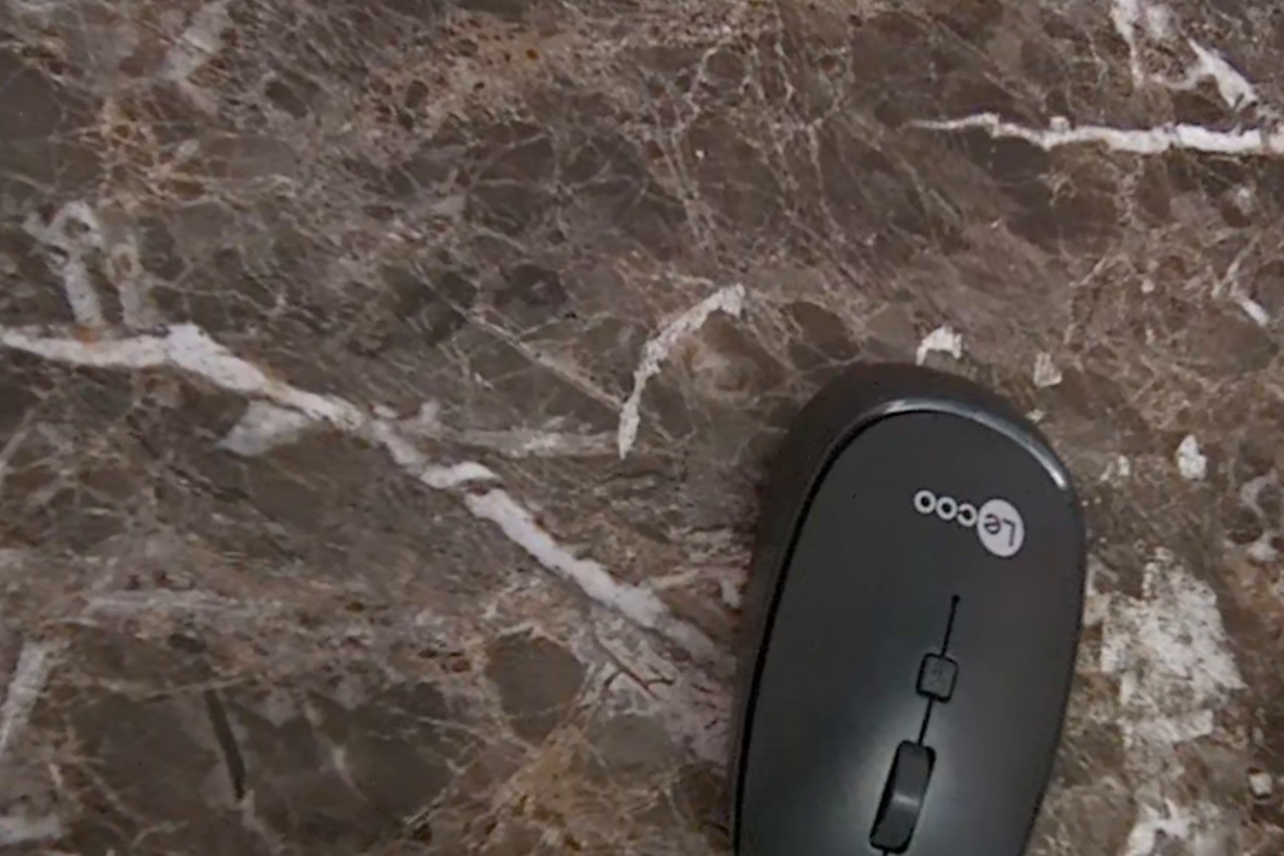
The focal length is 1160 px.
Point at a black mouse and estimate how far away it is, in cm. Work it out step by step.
Position in the image: (917, 561)
Opposite edges: (749, 633), (1069, 686)
Size in pixels = sqrt((1069 - 749)**2 + (686 - 633)**2) = 324 px
Real size ~ 5.5 cm
Depth = focal length * real size / size in pixels = 1160 * 5.5 / 324 = 19.7 cm
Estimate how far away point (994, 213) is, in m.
0.248
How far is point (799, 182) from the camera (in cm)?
23.5
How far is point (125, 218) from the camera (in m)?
0.195
